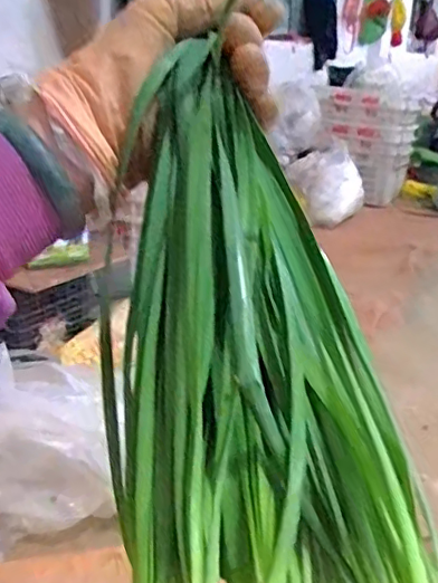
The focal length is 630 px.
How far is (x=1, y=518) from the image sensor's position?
120.9 cm

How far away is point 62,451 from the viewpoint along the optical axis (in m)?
1.182

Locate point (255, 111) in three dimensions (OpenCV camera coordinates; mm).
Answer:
(19, -89, 329)

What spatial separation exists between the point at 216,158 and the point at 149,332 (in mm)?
82

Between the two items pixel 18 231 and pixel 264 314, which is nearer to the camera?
pixel 264 314

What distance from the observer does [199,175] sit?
0.925 ft

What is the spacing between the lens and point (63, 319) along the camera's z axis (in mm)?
1962

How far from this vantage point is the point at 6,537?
121.0cm

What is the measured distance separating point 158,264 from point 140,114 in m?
0.079

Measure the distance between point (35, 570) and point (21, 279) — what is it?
1.187 meters

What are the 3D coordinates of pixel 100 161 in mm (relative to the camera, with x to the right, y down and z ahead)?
(-54, -59, 308)

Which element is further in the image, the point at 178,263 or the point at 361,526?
the point at 178,263

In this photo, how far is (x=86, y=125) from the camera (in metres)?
0.302

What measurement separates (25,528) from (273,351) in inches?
44.35

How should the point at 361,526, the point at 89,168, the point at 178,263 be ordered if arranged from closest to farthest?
the point at 361,526 → the point at 178,263 → the point at 89,168

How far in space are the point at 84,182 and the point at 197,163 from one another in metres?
0.061

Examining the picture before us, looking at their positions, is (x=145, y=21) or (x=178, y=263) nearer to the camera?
(x=178, y=263)

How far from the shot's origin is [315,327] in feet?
0.886

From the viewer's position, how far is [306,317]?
270 millimetres

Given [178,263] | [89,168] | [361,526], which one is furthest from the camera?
[89,168]

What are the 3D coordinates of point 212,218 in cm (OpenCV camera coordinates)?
(-0.2, -3.0, 27.5)

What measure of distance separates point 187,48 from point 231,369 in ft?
0.548

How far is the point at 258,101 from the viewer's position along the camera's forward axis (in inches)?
12.88
